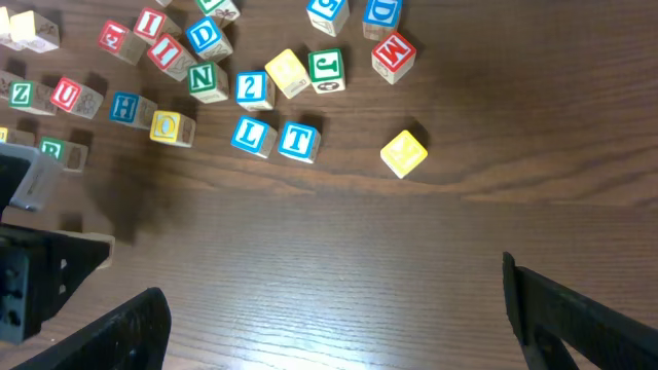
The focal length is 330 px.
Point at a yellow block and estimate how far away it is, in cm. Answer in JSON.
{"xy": [403, 153], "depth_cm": 29.1}
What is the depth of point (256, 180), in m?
0.341
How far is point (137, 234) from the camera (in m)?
0.358
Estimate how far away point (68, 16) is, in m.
0.396
